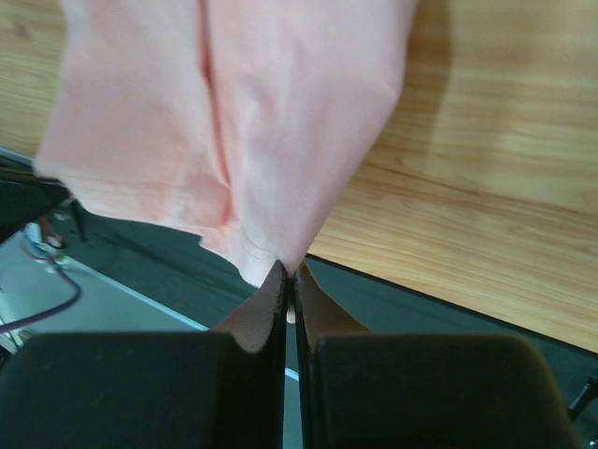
How far back from the lens is the point at <153, 94>?
0.208 metres.
I want to know how far the point at <494, 84> is from the camera.
Estimated at 0.141 metres.
Who's closer to the camera, the point at <292, 412> or the point at <510, 79>?
The point at <292, 412> is in front.
Looking at this photo, would you say the point at <476, 297> is nearer to the camera than the point at <317, 298>?
No
i need the depth for the point at <591, 310>
The depth is 0.162 metres.
Estimate the true distance between the point at <317, 298> and the point at <292, 412>.
My estimate is 0.035 metres.
